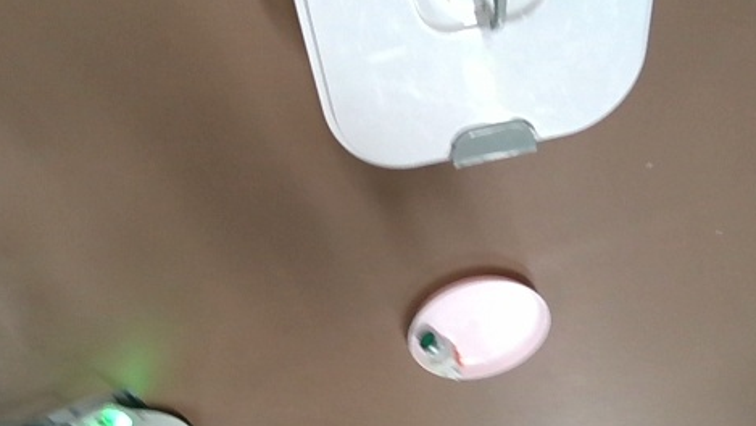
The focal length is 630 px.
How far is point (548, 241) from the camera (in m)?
0.76
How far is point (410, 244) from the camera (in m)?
0.73
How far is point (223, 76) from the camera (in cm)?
57.4
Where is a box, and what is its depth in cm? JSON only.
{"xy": [350, 79], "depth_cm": 42.8}
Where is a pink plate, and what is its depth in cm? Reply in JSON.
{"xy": [492, 325], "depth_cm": 81.8}
